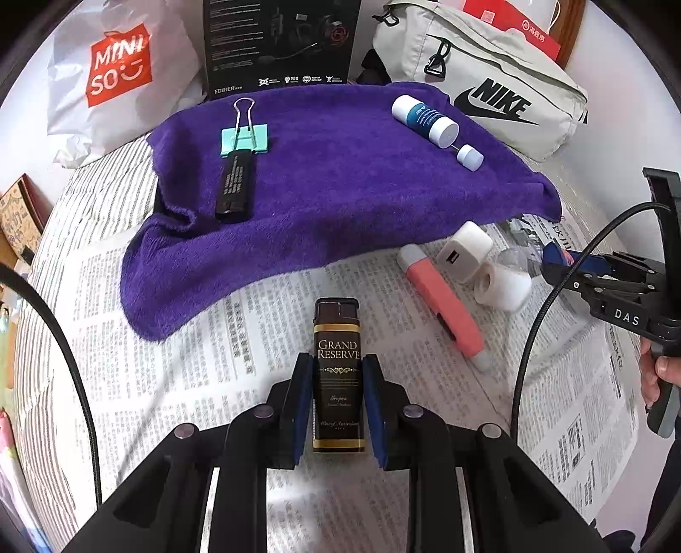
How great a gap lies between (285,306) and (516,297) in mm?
140

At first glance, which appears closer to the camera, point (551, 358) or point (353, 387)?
point (353, 387)

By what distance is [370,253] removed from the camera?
16.3 centimetres

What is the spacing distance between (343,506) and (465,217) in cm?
19.4

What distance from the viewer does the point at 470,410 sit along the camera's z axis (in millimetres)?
118

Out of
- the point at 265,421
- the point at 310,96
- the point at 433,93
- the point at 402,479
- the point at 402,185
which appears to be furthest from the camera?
the point at 433,93

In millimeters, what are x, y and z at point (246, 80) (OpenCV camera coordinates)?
(-127, -304, 259)

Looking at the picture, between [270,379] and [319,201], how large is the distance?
12.1 cm

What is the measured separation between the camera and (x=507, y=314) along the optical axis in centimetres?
15.2

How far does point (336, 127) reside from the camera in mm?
231

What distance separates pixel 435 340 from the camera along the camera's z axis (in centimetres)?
13.9

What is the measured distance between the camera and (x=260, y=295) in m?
0.142

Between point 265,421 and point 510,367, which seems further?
point 510,367

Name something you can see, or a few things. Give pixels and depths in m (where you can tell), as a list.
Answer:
- white charger plug (466,251): 0.141 m
- newspaper (192,362): 0.119 m
- pink pen-like stick (443,306): 0.138 m
- black Grand Reserve lighter (337,357): 0.117 m
- teal binder clip (245,136): 0.187 m
- black box (281,43)

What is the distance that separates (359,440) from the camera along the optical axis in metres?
0.102

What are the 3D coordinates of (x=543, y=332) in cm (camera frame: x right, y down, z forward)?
(15.4, 2.8, 14.8)

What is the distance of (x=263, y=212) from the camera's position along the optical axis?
0.165m

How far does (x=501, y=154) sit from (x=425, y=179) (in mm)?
121
